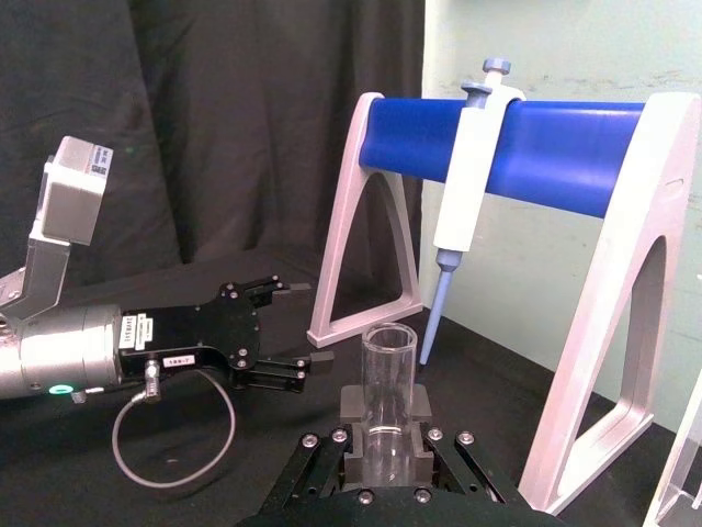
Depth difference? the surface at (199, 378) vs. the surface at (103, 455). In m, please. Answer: 0.092 m.
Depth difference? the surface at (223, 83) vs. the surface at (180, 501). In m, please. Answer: 0.362 m.
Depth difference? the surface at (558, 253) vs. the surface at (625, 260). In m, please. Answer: 0.503 m.
